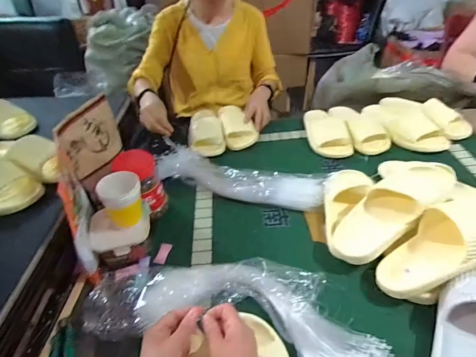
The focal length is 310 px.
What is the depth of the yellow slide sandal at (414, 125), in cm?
89.6
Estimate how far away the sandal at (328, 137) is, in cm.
91.7
